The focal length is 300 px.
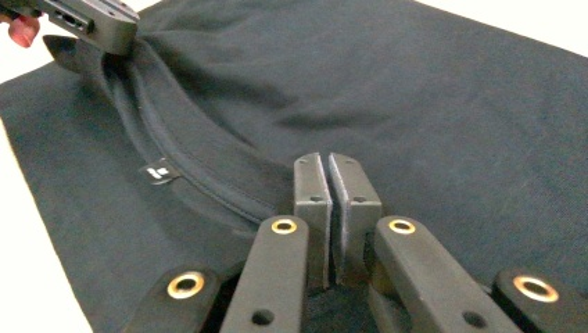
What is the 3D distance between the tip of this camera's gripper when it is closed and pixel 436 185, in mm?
92

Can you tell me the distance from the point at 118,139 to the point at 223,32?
137 mm

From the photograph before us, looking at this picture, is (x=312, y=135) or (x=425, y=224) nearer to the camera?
(x=425, y=224)

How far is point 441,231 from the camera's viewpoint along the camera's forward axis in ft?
0.508

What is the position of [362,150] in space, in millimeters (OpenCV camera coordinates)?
(44, -10, 191)

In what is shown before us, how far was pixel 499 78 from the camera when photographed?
203 millimetres

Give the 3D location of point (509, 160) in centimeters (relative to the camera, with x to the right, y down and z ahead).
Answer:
(12.3, -0.3, 17.0)

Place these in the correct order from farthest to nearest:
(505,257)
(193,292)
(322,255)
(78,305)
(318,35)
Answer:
(318,35) > (78,305) > (505,257) > (322,255) > (193,292)

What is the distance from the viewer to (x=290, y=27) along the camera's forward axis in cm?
27.4

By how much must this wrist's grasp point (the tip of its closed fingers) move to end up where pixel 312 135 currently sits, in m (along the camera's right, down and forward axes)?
(0.004, -0.027, 0.092)

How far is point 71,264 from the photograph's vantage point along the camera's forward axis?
181mm

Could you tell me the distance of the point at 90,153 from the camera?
0.762 feet

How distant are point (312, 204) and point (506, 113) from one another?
0.174 meters

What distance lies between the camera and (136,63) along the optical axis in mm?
203

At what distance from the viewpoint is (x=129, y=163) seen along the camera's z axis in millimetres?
218

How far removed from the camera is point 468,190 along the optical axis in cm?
16.5

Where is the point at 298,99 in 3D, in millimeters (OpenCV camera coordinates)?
(4, -49, 221)

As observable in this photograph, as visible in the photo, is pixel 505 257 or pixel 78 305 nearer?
pixel 505 257

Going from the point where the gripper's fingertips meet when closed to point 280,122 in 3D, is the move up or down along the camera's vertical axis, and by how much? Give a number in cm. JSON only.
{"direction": "up", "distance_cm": 3.7}

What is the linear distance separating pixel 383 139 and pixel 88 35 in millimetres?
183

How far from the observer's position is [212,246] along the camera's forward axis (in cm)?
17.2

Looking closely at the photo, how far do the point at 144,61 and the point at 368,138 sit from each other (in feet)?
0.516

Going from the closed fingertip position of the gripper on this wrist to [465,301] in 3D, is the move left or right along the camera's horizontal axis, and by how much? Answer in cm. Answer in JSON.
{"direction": "right", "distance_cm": 2.0}

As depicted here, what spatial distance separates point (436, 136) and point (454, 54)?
0.080m

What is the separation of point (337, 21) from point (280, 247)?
25.2 centimetres

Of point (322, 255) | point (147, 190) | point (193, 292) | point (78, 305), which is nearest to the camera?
point (193, 292)

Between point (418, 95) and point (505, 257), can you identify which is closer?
point (505, 257)
